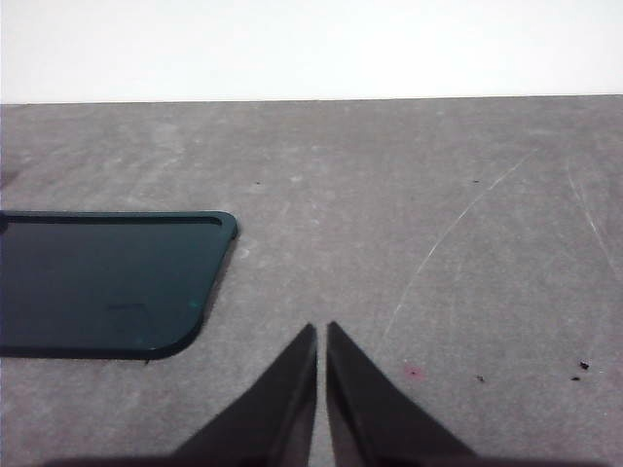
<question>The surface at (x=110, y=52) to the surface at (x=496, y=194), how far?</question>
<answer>58.6 centimeters</answer>
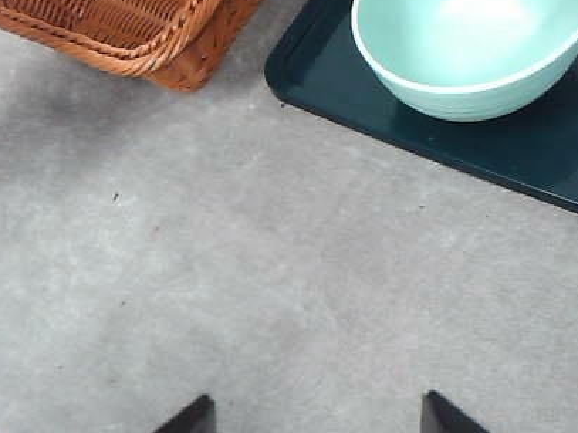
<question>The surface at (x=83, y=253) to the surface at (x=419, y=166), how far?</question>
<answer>21.3 centimeters</answer>
